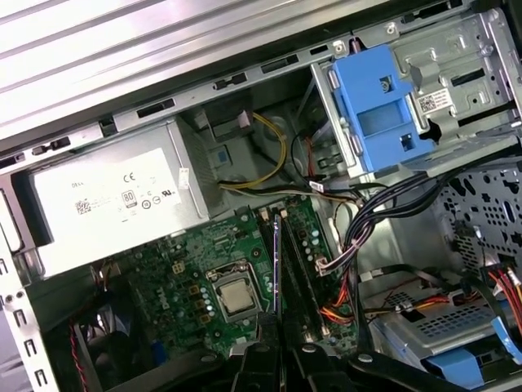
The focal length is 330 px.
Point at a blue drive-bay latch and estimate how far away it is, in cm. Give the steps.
Location: (370, 94)
Opposite edges: (359, 53), (399, 161)
Size in pixels = √((399 - 359)² + (161 - 53)²) = 115 px
Physical size ≈ 8.0 cm
Depth = focal length × physical size / size in pixels = 330 × 8.0 / 115 = 23.0 cm
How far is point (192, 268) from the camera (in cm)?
37.7
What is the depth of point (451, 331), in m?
0.27
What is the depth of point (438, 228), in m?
0.40
